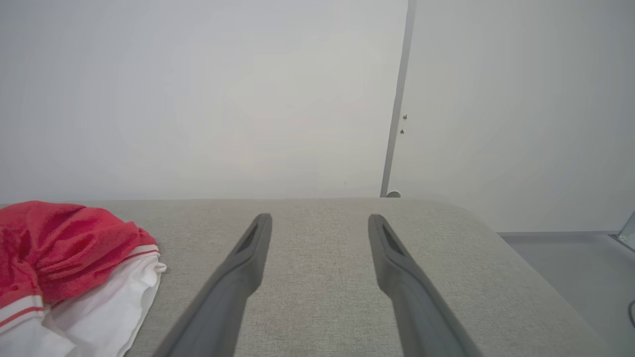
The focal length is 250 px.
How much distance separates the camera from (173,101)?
21.07 inches

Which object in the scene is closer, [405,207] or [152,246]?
[152,246]

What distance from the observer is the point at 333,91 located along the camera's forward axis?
0.548 m

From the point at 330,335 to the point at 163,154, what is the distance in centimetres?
55.7

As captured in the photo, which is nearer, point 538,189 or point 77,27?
point 77,27

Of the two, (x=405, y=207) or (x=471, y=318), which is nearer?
(x=471, y=318)

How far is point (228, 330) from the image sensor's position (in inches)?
2.76

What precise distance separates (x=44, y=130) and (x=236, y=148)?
0.445 meters

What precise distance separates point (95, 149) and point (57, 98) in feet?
0.424

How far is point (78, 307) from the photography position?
231 millimetres

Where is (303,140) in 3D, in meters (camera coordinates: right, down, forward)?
(-0.031, -0.091, 0.590)

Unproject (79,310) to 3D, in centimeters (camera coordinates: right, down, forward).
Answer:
(-23.4, 13.1, 22.9)

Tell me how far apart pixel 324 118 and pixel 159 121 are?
375mm

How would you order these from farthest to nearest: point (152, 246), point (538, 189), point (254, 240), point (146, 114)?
point (538, 189), point (146, 114), point (152, 246), point (254, 240)

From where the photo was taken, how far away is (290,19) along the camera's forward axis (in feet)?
1.595

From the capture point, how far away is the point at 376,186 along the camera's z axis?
65.6 centimetres

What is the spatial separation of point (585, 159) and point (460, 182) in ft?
1.283

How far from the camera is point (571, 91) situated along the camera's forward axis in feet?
2.042

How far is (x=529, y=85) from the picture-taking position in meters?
0.616

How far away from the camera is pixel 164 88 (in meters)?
0.522

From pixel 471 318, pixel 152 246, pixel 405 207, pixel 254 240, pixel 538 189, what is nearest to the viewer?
pixel 254 240

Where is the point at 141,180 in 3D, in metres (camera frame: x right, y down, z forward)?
(-0.440, 0.007, 0.605)

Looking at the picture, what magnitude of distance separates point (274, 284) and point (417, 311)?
0.789ft
